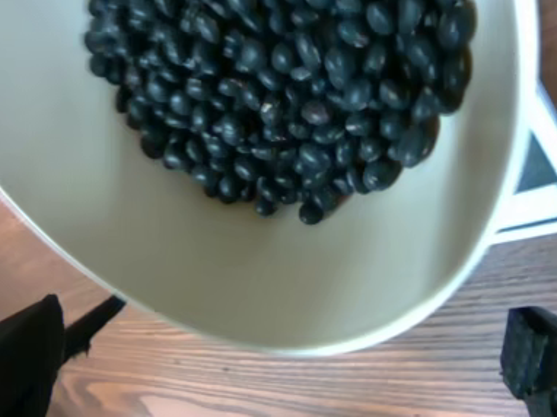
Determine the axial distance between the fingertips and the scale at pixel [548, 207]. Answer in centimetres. 7.2 centimetres
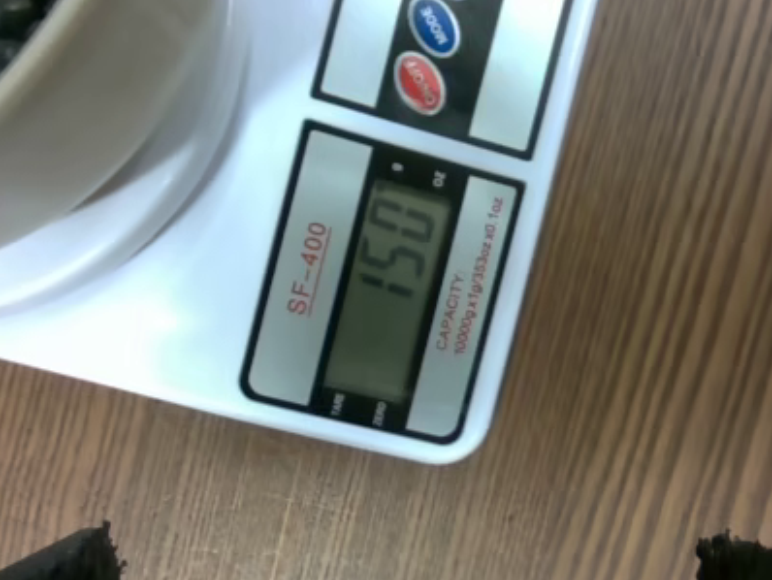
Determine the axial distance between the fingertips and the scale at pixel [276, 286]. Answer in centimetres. 7.0 centimetres
